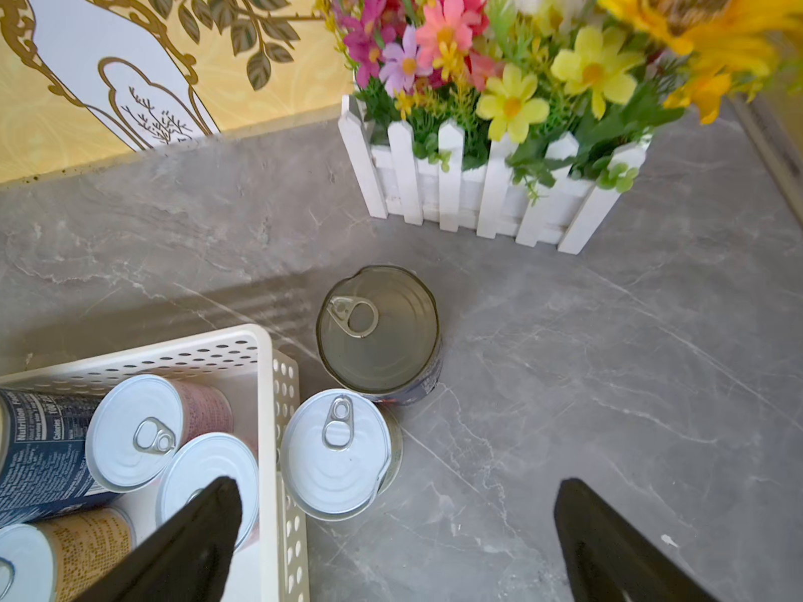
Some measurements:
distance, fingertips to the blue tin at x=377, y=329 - 10.9 cm
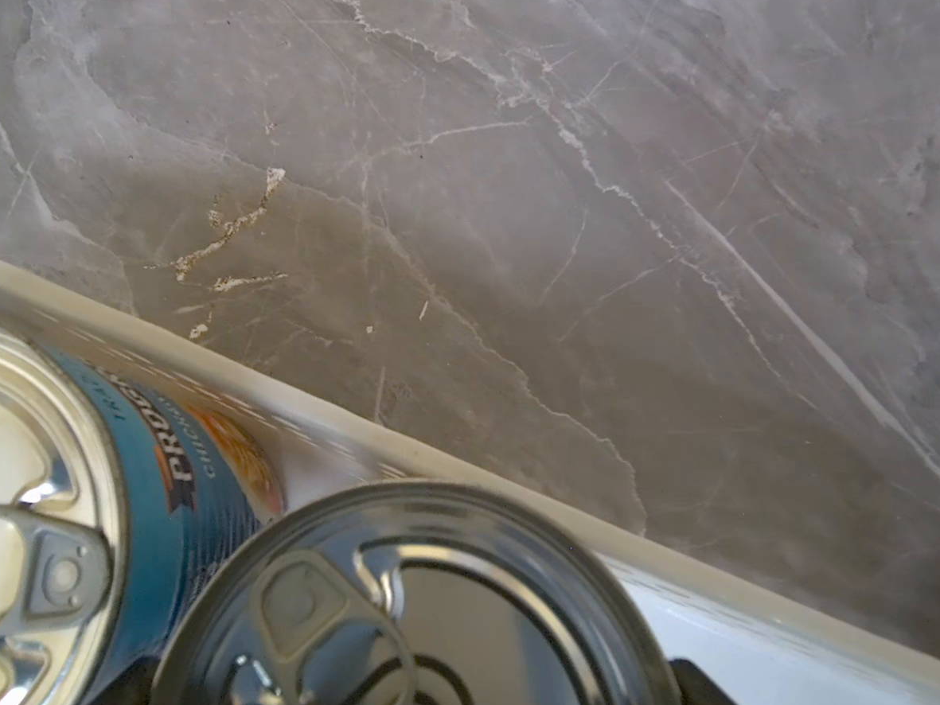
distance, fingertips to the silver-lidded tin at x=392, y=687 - 1.7 cm
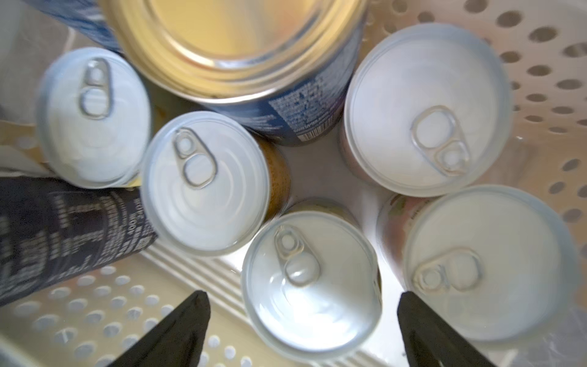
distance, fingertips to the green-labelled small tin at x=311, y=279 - 1.4 cm
